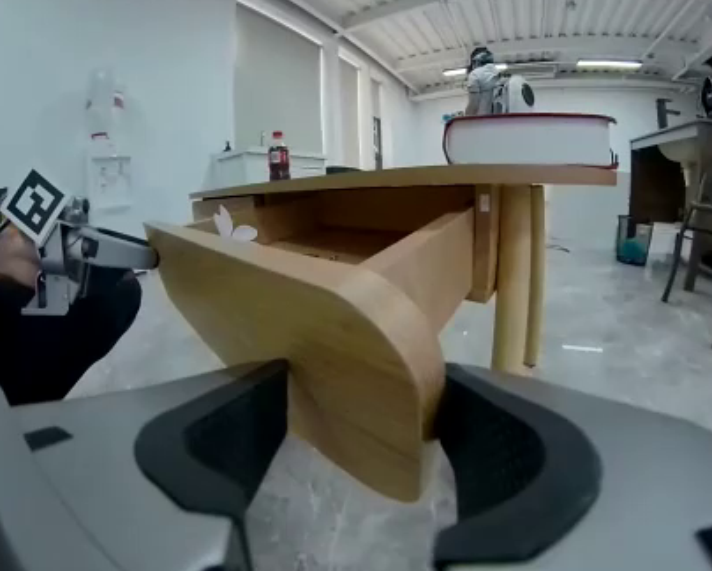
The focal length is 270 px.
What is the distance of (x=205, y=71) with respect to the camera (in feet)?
5.424

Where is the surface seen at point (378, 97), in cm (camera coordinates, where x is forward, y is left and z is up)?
(421.8, -40.0, 349.0)

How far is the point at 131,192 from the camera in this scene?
4.882 ft

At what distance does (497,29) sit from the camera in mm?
2559

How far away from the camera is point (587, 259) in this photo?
1288mm

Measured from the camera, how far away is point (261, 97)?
233.9 cm

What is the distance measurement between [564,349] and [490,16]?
14.371ft

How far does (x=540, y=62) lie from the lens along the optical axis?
3.044 m

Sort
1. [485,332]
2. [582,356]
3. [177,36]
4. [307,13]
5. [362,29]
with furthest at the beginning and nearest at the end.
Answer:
1. [362,29]
2. [307,13]
3. [177,36]
4. [485,332]
5. [582,356]

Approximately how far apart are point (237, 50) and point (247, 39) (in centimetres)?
21.7

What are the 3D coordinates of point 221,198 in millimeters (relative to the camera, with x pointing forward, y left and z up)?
(473, 266, 163)

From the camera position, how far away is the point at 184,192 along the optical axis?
1.850 metres

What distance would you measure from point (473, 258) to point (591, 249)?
196.5 cm

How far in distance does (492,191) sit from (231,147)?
2.551m

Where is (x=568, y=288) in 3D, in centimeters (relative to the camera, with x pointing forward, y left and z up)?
(98.5, -91.8, -4.4)

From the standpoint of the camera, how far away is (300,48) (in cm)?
255.3

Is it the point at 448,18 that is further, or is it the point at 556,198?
the point at 448,18

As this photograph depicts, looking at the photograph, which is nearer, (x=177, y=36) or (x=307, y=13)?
(x=177, y=36)

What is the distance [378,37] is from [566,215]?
392.0cm

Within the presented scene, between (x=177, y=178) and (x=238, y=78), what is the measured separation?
1.270 metres

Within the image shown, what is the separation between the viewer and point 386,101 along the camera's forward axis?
433.1 cm

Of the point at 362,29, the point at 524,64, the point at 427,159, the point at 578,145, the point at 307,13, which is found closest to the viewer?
the point at 578,145

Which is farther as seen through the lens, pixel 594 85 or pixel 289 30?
pixel 594 85
